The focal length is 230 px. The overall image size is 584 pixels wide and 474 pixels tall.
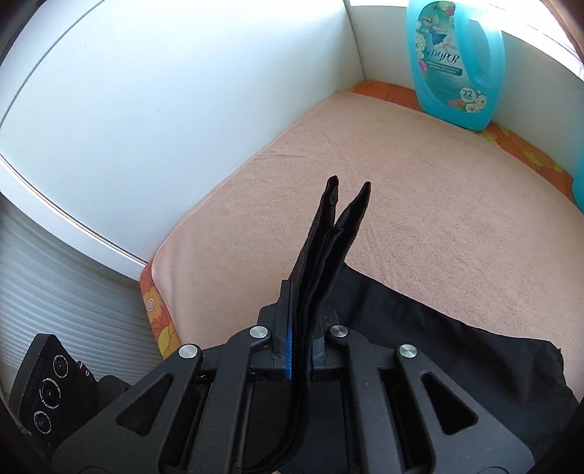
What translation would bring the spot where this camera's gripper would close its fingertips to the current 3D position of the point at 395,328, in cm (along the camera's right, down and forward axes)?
(9.0, 5.1, 4.2)

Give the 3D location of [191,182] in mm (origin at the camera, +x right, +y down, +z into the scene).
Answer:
(-168, -79, 340)

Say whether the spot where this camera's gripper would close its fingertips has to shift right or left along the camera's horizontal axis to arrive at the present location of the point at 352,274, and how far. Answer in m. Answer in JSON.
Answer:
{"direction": "right", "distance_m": 0.058}

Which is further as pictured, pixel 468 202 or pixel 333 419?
pixel 468 202

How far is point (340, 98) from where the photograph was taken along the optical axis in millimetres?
403

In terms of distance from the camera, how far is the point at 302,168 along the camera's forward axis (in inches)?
12.71

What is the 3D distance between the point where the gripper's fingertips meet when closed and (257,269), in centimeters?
13.7

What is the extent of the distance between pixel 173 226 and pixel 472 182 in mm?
471

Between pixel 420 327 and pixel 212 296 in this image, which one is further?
pixel 212 296

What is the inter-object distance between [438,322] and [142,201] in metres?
0.413

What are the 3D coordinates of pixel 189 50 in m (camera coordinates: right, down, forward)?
(-0.142, -0.248, 0.209)

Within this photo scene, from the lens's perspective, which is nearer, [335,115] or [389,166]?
[389,166]

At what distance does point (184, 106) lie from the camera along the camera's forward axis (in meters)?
0.260

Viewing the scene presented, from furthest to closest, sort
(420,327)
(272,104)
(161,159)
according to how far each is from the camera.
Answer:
(272,104) → (161,159) → (420,327)

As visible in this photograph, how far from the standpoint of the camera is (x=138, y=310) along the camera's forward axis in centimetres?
54.1

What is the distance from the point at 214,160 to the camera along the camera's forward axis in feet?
1.137

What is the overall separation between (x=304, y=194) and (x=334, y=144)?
0.106 m

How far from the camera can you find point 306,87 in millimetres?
369

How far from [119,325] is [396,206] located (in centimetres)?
79.9

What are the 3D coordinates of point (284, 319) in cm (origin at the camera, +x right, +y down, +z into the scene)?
(-0.3, 3.6, 8.7)

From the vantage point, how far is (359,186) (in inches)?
10.75

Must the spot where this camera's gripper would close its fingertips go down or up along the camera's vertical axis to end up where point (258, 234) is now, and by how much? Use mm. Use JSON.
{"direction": "up", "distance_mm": 31}

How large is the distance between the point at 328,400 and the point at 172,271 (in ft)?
0.920

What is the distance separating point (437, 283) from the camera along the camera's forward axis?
184 millimetres

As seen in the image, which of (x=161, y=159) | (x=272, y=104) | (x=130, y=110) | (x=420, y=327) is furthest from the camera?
(x=272, y=104)

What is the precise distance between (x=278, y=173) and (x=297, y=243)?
0.130m

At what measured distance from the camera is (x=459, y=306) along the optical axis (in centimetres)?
16.3
